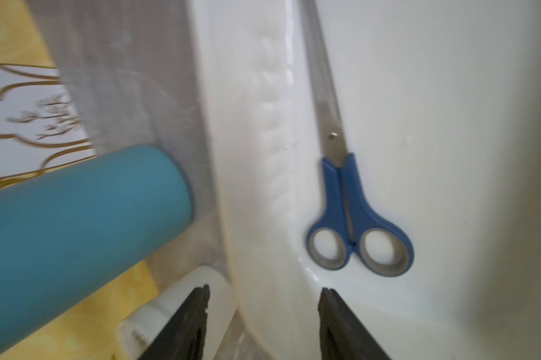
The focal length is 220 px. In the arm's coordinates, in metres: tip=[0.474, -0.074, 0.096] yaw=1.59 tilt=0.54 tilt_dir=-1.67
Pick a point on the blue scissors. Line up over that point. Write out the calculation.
Blue scissors: at (349, 214)
Where the gripper would land: (317, 208)
Gap right in the picture ≈ 0.023 m
Gap up in the picture ≈ 0.004 m
Picture right, in the arm's axes = (cos(yaw), sin(yaw)) = (cos(1.59), sin(1.59)) = (-0.019, 1.000)
Picture up, in the arm's axes = (-sin(yaw), cos(yaw)) = (-1.000, -0.019)
Move = gap right · picture right + gap up · picture up = 0.023 · (-0.019, 1.000) + 0.004 · (-1.000, -0.019) = (-0.004, 0.023) m
Target = tip + move = (0.474, -0.074) + (-0.004, 0.023) = (0.470, -0.051) m
Length of the move = √((-0.004)² + 0.023²) = 0.023 m
Lined up before the move (within 0.02 m)? 0.023 ≥ 0.02, so no
